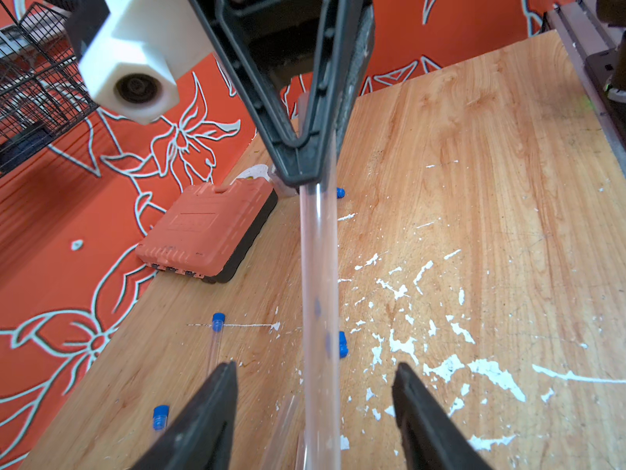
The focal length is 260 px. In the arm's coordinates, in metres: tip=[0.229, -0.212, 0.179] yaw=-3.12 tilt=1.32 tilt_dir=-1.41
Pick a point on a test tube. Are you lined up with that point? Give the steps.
Test tube: pixel (216, 325)
Where the gripper would land, going straight down: (421, 453)
Error right in the picture: about -0.235 m
Error up in the picture: about 0.143 m
Picture right, in the arm's axes = (cos(yaw), sin(yaw)) = (cos(-3.12), sin(-3.12)) = (-1.000, -0.022)
Picture up, in the arm's axes = (-sin(yaw), cos(yaw)) = (0.022, -1.000)
Move = error right * picture right + error up * picture up = -0.235 * (-1.000, -0.022) + 0.143 * (0.022, -1.000) = (0.238, -0.138) m
Target = tip + move = (0.229, -0.212) + (0.238, -0.138) = (0.467, -0.350) m
Distance to move = sqrt(0.238^2 + (-0.138)^2) = 0.275 m
Lined up (within 0.02 m)? 0.275 >= 0.02, so no
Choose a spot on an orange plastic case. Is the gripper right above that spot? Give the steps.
Orange plastic case: pixel (198, 242)
Where the gripper would land, going straight down: (421, 453)
Error right in the picture: about -0.271 m
Error up in the picture: about 0.267 m
Picture right, in the arm's axes = (cos(yaw), sin(yaw)) = (cos(-3.12), sin(-3.12)) = (-1.000, -0.022)
Picture up, in the arm's axes = (-sin(yaw), cos(yaw)) = (0.022, -1.000)
Move = error right * picture right + error up * picture up = -0.271 * (-1.000, -0.022) + 0.267 * (0.022, -1.000) = (0.277, -0.261) m
Target = tip + move = (0.229, -0.212) + (0.277, -0.261) = (0.506, -0.473) m
Distance to move = sqrt(0.277^2 + (-0.261)^2) = 0.381 m
Lined up (within 0.02 m)? 0.381 >= 0.02, so no
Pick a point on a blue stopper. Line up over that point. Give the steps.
Blue stopper: pixel (162, 410)
Where the gripper would land, going straight down: (421, 453)
Error right in the picture: about -0.287 m
Error up in the picture: about 0.054 m
Picture right, in the arm's axes = (cos(yaw), sin(yaw)) = (cos(-3.12), sin(-3.12)) = (-1.000, -0.022)
Picture up, in the arm's axes = (-sin(yaw), cos(yaw)) = (0.022, -1.000)
Move = error right * picture right + error up * picture up = -0.287 * (-1.000, -0.022) + 0.054 * (0.022, -1.000) = (0.288, -0.048) m
Target = tip + move = (0.229, -0.212) + (0.288, -0.048) = (0.517, -0.260) m
Distance to move = sqrt(0.288^2 + (-0.048)^2) = 0.292 m
Lined up already (within 0.02 m)? 0.292 >= 0.02, so no
